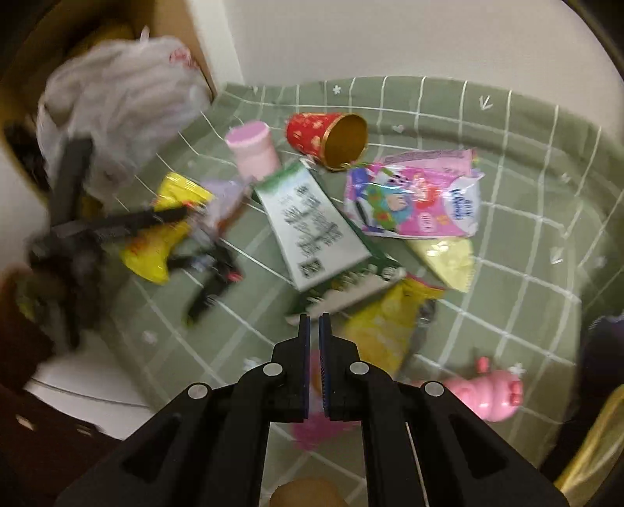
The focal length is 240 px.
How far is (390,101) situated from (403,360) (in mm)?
238

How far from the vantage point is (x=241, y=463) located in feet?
0.131

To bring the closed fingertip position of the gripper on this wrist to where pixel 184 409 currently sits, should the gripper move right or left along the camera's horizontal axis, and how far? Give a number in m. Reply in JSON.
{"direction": "left", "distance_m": 0.040}

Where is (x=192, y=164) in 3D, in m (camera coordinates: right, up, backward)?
(-0.185, 0.152, -0.318)

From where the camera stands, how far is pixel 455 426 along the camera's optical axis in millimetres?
50

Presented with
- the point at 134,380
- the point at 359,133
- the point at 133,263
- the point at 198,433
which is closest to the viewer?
the point at 198,433

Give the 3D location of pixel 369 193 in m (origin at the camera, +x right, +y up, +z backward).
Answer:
(0.044, 0.053, -0.176)

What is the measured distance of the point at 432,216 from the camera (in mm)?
156

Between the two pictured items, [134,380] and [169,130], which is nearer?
[134,380]

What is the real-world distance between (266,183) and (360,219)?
0.310 ft

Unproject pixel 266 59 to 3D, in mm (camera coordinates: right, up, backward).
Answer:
(-73, 321, -275)

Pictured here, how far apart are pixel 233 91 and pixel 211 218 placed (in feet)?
0.895

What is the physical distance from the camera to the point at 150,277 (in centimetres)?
20.2

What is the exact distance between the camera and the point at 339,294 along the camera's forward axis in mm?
154

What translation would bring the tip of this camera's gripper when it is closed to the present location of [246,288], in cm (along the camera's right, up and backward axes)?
(-5.4, 1.6, -6.0)

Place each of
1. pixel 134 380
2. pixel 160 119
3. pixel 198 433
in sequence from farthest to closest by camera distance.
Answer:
pixel 160 119 → pixel 134 380 → pixel 198 433

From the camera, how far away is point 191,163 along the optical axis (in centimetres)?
32.0

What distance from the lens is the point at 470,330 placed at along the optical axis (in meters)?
0.143

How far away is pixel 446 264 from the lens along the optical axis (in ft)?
0.519

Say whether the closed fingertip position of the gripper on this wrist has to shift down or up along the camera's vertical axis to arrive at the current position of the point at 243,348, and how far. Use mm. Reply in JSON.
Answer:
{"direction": "down", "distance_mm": 25}

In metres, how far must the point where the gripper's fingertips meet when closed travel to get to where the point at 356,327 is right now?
0.034

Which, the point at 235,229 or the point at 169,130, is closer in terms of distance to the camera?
the point at 235,229

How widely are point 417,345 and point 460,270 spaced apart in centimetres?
6.4

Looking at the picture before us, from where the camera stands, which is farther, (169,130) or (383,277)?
(169,130)

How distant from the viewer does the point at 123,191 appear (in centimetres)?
28.7

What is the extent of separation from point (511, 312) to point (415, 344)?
8.0 centimetres

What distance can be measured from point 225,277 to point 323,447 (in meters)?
0.153
